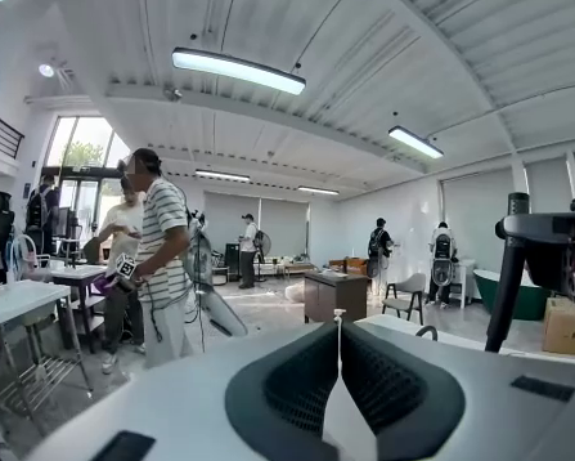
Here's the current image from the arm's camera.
In the comparison between pixel (390, 121) and pixel (335, 70), the closer to the camera is pixel (335, 70).
Pixel (322, 305) is at a depth of 7ft.
Compared with pixel (470, 62), pixel (449, 83) is farther from the lens by 1ft.
Of pixel (251, 303) and pixel (236, 215), the more remote from the camera is pixel (236, 215).
